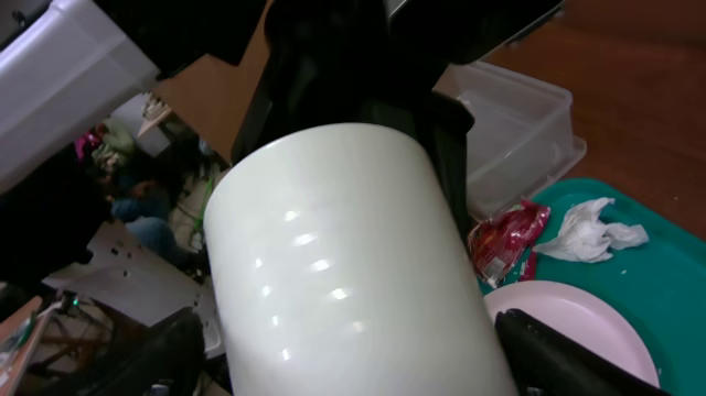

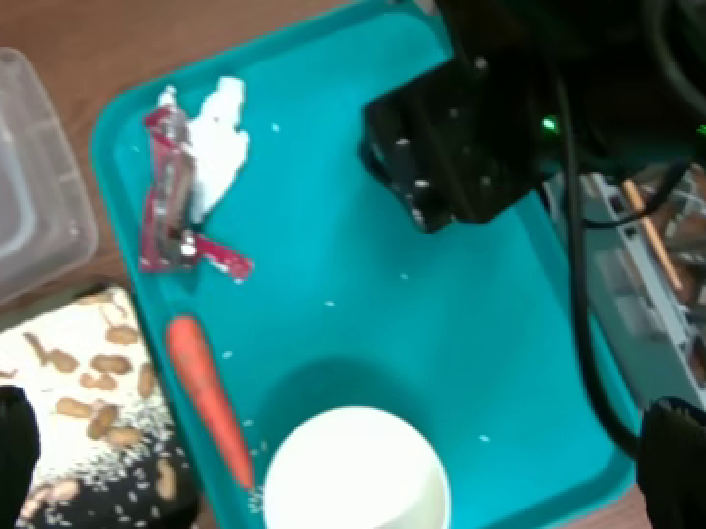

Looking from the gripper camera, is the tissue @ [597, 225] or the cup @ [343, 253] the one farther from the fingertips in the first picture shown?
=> tissue
